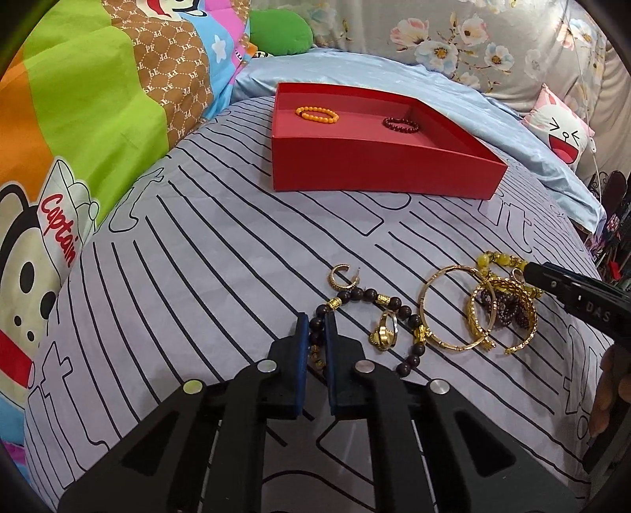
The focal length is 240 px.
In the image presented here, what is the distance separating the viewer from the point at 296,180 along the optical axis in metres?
0.189

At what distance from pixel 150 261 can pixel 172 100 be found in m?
0.229

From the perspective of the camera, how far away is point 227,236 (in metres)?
0.162

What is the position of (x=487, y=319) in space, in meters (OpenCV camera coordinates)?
(0.121, 0.044, 0.136)

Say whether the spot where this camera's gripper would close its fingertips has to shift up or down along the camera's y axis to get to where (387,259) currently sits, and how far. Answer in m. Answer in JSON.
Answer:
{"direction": "up", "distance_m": 0.033}

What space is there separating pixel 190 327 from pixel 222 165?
0.539ft

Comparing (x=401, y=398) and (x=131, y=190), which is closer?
(x=401, y=398)

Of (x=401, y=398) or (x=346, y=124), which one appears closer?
(x=401, y=398)

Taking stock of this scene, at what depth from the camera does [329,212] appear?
18.4 cm

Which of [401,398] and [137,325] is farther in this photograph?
[137,325]

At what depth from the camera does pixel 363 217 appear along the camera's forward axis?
0.184 meters

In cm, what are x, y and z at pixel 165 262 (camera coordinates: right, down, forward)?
(-10.2, 0.4, 14.3)

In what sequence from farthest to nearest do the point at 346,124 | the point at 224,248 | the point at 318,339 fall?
the point at 346,124, the point at 224,248, the point at 318,339

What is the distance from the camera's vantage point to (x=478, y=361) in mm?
116

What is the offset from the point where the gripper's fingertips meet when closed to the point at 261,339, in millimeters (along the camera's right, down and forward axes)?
(-28, 9, -9)

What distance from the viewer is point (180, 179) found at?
200 mm

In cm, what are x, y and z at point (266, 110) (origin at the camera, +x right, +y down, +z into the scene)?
(-7.9, -23.9, 34.0)

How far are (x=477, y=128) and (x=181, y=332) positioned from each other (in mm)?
594

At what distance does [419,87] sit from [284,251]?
0.660 metres

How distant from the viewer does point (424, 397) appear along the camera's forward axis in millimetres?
63

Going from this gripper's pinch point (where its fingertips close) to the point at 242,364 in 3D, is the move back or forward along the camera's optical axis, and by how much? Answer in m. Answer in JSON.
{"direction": "back", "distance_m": 0.019}

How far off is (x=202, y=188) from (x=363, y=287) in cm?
15.9

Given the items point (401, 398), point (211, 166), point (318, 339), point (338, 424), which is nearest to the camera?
point (401, 398)

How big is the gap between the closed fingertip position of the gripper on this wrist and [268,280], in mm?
37

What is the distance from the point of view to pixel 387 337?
0.126 metres

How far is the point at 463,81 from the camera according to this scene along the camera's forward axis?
83.2cm

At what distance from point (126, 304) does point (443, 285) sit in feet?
0.702
